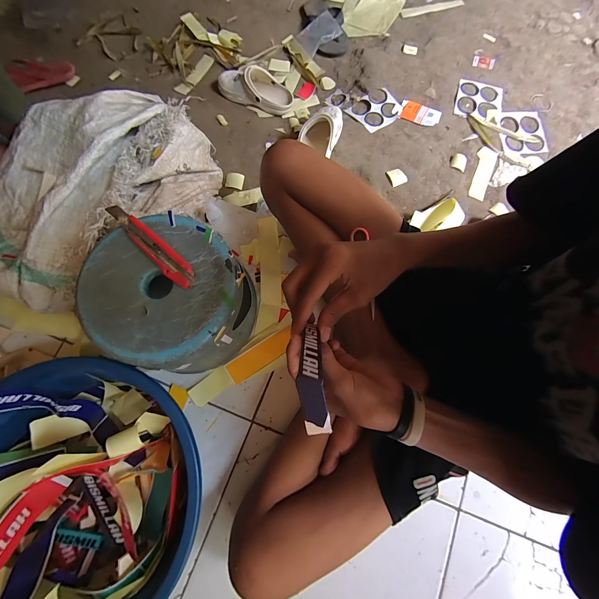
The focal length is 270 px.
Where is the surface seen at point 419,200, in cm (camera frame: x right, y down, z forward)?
(32.3, -26.6, 73.3)

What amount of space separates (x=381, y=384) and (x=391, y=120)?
2.676 ft

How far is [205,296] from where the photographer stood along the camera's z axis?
0.394 meters

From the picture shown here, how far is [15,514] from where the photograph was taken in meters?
0.380

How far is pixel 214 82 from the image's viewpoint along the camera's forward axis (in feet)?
2.893

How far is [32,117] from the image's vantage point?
512 mm

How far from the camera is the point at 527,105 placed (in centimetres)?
81.2

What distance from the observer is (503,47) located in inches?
33.77

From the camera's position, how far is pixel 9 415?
404 millimetres

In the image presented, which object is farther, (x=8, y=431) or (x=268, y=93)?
(x=268, y=93)

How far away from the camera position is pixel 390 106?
0.812 m

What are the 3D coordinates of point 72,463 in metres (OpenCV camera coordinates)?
(-0.304, 0.220, 0.366)

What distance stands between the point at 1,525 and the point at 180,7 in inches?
61.57

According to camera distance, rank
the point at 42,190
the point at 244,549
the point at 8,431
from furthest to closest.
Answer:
the point at 42,190
the point at 8,431
the point at 244,549

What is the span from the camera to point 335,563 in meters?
0.368

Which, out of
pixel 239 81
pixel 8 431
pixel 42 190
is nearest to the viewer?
pixel 8 431

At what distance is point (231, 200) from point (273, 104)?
361 millimetres

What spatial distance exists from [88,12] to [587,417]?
65.91 inches

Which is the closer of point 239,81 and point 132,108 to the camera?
point 132,108

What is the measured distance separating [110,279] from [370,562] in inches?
24.61

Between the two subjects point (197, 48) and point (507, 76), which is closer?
point (507, 76)

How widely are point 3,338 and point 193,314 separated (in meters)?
0.441

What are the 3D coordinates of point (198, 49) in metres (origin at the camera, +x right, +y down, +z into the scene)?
(-0.339, -0.844, 0.921)
